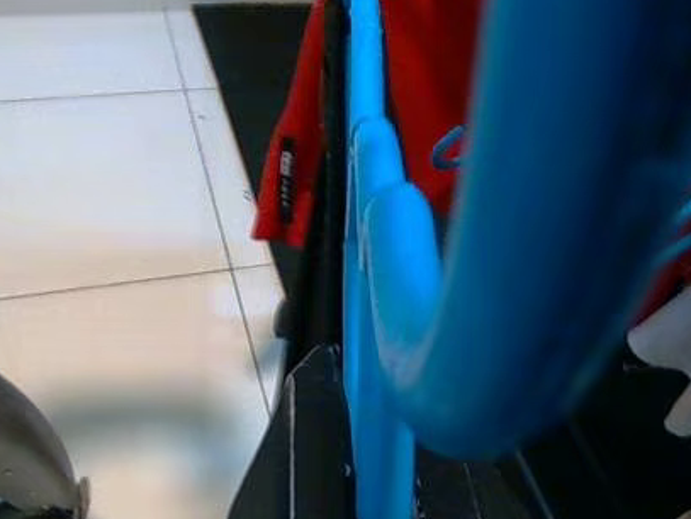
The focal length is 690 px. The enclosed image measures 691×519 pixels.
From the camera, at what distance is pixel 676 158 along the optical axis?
43 mm

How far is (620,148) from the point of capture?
1.65 inches

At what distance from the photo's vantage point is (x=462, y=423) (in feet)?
0.17

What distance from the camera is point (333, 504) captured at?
0.226ft

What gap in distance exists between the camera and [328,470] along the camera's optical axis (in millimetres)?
72

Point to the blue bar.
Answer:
(367, 387)

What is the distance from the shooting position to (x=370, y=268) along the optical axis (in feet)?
0.21

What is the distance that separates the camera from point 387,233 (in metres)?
0.07

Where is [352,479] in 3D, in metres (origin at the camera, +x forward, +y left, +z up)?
(0.071, 0.000, -0.023)

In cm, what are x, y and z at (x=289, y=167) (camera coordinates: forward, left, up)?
(61.9, 5.3, 8.5)

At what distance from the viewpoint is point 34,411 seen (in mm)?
554
